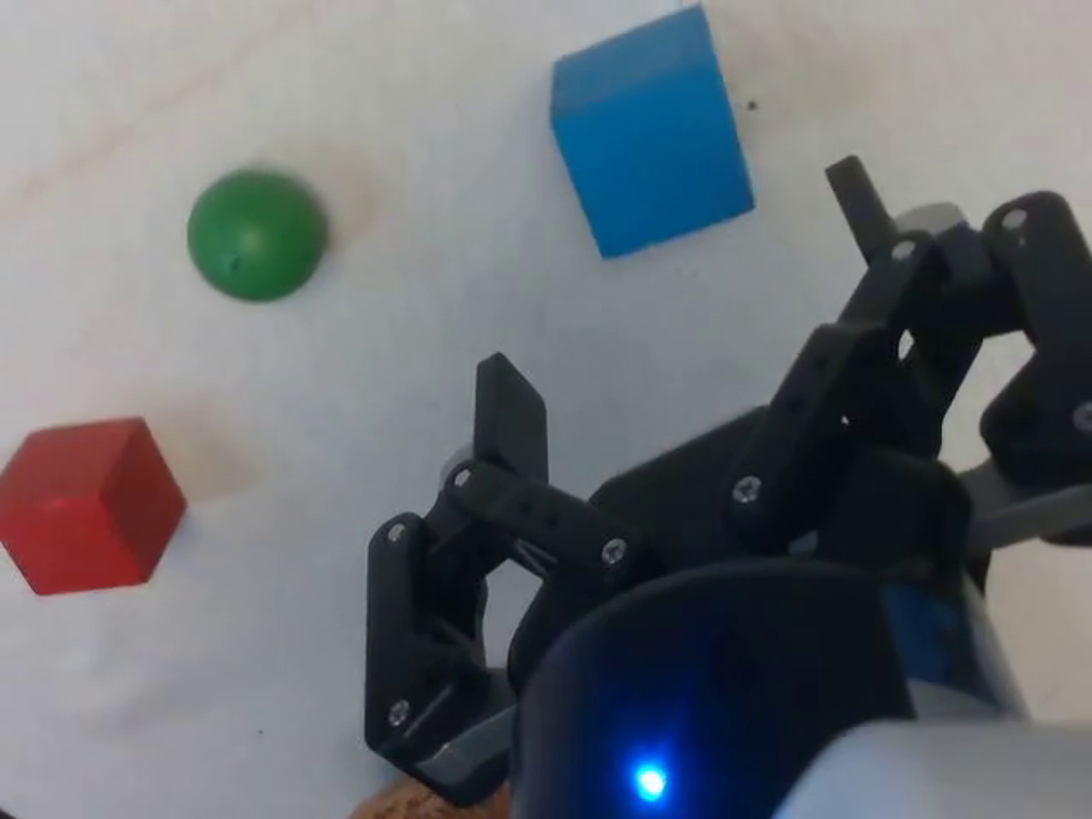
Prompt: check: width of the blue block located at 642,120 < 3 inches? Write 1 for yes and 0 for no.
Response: 1

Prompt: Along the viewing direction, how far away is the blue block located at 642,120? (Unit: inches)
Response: approximately 11.4 inches

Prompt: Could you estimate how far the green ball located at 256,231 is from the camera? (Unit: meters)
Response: approximately 0.334 meters

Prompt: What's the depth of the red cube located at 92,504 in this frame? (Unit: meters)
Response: approximately 0.392 meters

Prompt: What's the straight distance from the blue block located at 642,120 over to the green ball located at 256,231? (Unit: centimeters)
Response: approximately 13.0 centimeters

